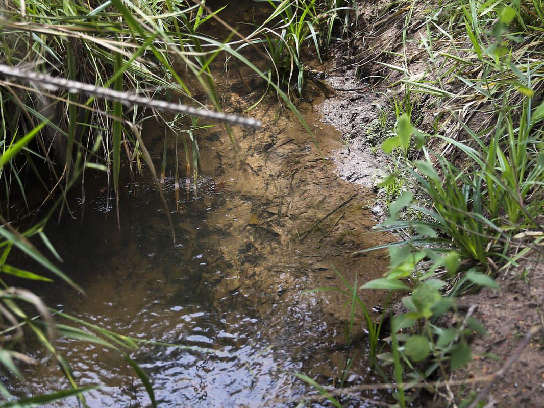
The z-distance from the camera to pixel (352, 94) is 5.1 ft.
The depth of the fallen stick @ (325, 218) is 4.1 ft.
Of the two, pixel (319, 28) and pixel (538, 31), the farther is pixel (319, 28).
